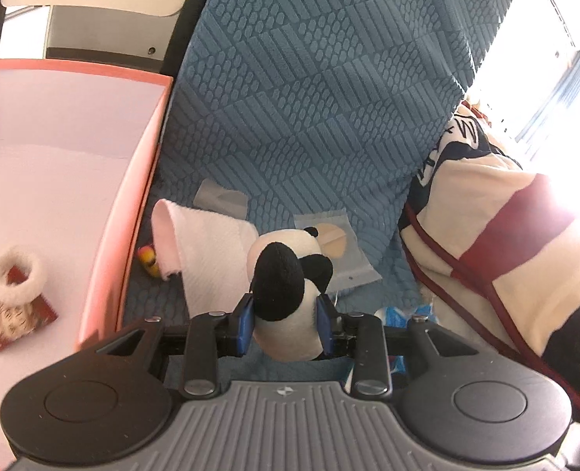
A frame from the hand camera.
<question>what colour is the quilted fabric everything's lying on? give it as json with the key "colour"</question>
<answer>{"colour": "blue"}</answer>
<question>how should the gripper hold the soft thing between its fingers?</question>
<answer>gently, without squashing it hard</answer>
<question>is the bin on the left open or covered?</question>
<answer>open at the top</answer>
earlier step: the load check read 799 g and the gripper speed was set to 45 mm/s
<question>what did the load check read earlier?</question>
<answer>799 g</answer>
<question>Give me the range from the camera to the blue cover at [307, 105]. In centimeters, please. Just the number.</question>
<answer>30.9</answer>
<question>Can you tell if the small yellow toy at [151, 259] is more than 30 centimeters away from the camera? (yes/no)</question>
<answer>No.</answer>
<question>What is the distance between the camera and the spot at [315, 221], in centimeters? Just the number.</question>
<answer>38.1</answer>
